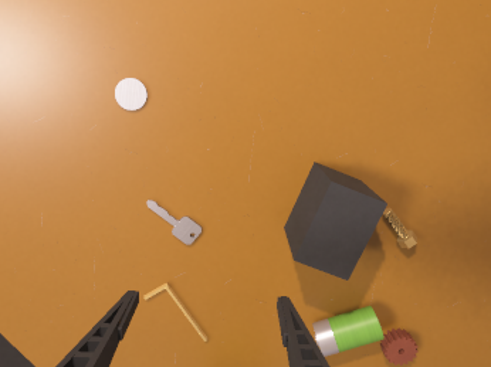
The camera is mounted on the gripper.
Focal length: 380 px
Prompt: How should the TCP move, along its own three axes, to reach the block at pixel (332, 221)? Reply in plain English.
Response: The end effector reaches the block at pixel (332, 221) with its fingertips after moving 7.4 cm to the right, 1.0 cm up and 7.1 cm forward.

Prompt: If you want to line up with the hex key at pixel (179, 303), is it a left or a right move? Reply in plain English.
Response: Horizontally, the hex key at pixel (179, 303) is offset from the gripper to the left.

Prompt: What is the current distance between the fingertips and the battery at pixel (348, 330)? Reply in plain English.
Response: The separation between the fingertips and the battery at pixel (348, 330) measures 17.1 cm.

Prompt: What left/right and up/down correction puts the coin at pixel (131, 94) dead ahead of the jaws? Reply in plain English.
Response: Aligning the claw with the coin at pixel (131, 94) in the gripper's own frame takes 6.4 cm to the left and 8.9 cm up.

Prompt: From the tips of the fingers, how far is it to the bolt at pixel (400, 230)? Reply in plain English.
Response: Distance from the claw tips to the bolt at pixel (400, 230) is estimated at 18.1 cm.

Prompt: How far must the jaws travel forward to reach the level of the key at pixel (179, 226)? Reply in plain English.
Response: In the gripper's forward direction, the gap from the tips to the key at pixel (179, 226) measures 12.2 cm.

